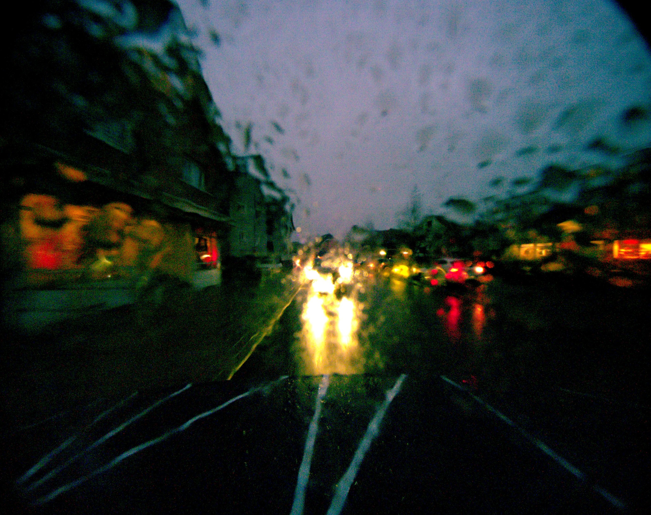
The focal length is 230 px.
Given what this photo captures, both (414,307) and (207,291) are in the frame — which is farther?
(207,291)

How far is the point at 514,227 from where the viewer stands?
3072 cm

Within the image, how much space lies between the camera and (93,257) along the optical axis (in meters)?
6.12

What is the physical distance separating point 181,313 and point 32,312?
2.73 metres

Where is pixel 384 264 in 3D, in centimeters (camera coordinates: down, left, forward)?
(41, -511, 2024)

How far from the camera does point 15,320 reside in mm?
4524

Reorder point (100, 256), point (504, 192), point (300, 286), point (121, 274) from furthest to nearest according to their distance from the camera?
1. point (504, 192)
2. point (300, 286)
3. point (121, 274)
4. point (100, 256)

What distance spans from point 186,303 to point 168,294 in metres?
1.38

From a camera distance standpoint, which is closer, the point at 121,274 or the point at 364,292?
the point at 121,274

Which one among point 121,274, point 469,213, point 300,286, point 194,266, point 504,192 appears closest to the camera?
point 121,274

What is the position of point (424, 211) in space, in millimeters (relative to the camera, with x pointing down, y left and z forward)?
(-3465, -7048, 16432)

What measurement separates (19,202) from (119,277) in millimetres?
2729

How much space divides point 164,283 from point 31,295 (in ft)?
15.1

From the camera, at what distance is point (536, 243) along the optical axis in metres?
27.9

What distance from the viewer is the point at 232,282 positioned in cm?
1662

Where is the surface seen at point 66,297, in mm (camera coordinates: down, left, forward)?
(892, 6128, 5391)

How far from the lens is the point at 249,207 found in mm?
21190

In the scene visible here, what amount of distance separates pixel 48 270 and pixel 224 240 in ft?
43.1

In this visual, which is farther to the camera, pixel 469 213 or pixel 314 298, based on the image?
pixel 469 213

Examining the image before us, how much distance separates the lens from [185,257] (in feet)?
32.3

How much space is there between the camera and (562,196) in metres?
25.1

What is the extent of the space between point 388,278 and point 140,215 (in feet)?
52.9

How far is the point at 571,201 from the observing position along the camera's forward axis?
2302 cm
